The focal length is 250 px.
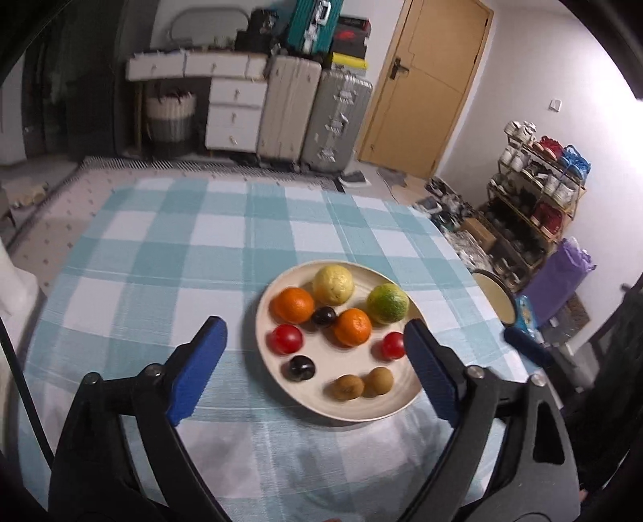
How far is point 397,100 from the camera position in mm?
2213

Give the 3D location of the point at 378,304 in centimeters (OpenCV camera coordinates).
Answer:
(7.7, 6.3, 28.8)

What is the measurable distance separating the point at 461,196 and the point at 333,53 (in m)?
1.885

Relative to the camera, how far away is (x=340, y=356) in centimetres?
26.2

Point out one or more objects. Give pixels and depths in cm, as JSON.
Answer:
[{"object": "dark plum-like fruit", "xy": [323, 317], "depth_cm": 26.7}, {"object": "pale yellow citrus", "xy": [333, 284], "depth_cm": 28.2}, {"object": "round cream plate", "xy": [364, 414], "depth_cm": 20.3}, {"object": "table", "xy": [168, 256], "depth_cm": 30.4}, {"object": "green-and-yellow mottled citrus", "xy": [387, 303], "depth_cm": 28.5}]

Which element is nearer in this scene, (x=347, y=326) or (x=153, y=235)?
(x=347, y=326)

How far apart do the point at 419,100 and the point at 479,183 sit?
114.3cm

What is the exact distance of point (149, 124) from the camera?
4.835 feet

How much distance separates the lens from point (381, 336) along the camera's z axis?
294 millimetres

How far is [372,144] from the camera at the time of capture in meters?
2.570

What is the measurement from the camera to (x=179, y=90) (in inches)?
56.90

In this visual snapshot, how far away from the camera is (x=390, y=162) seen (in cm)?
273.8

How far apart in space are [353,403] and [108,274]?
0.344 m

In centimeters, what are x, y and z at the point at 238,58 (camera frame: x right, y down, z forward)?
(-54.6, -139.0, 129.9)

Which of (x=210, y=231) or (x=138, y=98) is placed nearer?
(x=210, y=231)

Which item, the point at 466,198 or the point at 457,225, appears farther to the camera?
the point at 466,198

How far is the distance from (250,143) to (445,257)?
171.8cm

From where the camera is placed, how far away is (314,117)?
5.449ft
